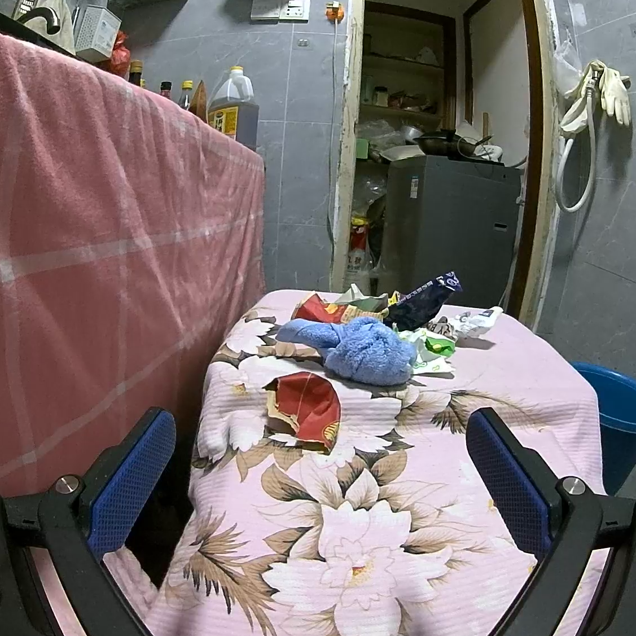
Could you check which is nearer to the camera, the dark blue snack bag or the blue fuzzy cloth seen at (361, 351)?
the blue fuzzy cloth

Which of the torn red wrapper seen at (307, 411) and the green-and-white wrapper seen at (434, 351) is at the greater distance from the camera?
the green-and-white wrapper

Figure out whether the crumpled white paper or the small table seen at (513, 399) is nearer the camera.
the small table

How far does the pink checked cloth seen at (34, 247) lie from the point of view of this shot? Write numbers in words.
twelve centimetres

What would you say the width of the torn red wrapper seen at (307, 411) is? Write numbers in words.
six centimetres

